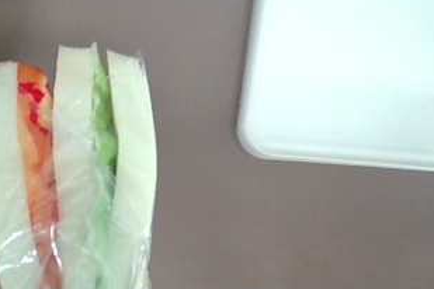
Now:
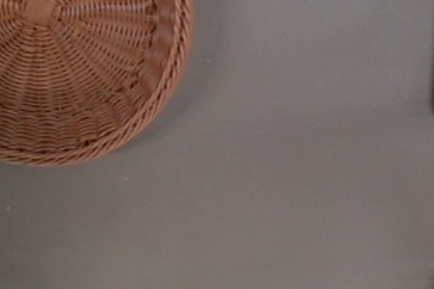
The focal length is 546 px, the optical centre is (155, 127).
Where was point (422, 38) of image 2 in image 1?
[227, 57]
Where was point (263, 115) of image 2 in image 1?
hidden
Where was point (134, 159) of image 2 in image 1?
out of view
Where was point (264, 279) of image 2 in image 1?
out of view
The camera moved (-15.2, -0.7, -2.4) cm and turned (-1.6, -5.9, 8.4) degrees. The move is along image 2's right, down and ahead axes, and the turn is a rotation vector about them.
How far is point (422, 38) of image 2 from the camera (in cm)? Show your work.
Same point in image 1: (227, 57)
Lens distortion: small
Without the rotation = (227, 57) rotated by (1.6, 5.9, -8.4) degrees = (273, 26)
Disparity in x = 273 - 422 = -149 px
Pixels from centre = 273 - 155 = 118 px
Depth = (focal length · move right - pixels from centre · move ahead) / disparity = (546 · (-15.2) - 118 · (-2.4)) / (-149) = (-8299.2 - (-283.2)) / (-149) = -8016 / (-149) = 53.8 cm
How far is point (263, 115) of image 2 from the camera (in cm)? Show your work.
Same point in image 1: hidden, so can't triangulate
Depth ≈ 57.1 cm
